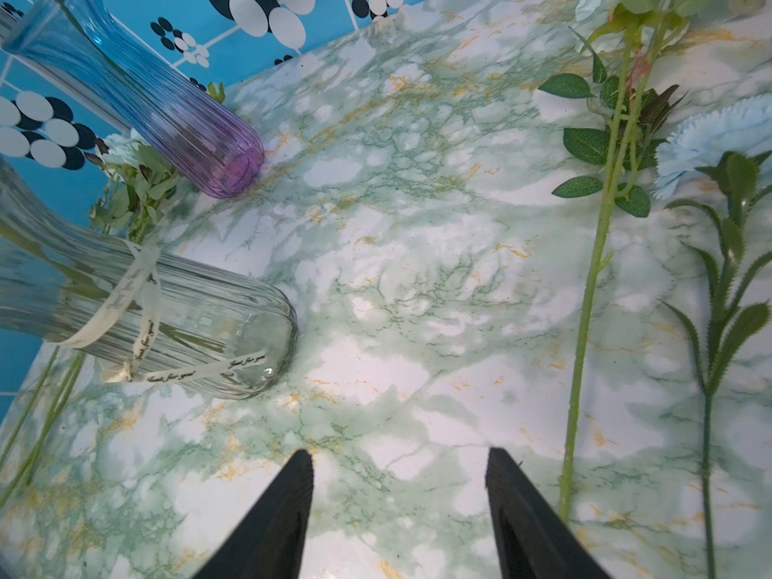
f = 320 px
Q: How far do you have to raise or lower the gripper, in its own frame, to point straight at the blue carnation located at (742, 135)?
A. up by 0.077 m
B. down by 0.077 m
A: A
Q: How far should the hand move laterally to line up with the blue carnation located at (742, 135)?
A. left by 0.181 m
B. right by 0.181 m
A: B
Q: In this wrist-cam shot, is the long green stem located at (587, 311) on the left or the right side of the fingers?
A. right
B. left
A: A
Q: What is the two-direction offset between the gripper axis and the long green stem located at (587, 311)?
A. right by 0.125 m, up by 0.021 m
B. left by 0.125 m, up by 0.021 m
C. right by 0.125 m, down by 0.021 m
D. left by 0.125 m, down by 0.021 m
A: C
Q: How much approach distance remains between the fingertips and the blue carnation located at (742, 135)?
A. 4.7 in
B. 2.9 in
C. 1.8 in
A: A
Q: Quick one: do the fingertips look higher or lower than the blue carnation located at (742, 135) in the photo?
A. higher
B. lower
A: B
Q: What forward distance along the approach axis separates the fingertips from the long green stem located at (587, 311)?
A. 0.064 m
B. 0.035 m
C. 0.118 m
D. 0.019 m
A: C
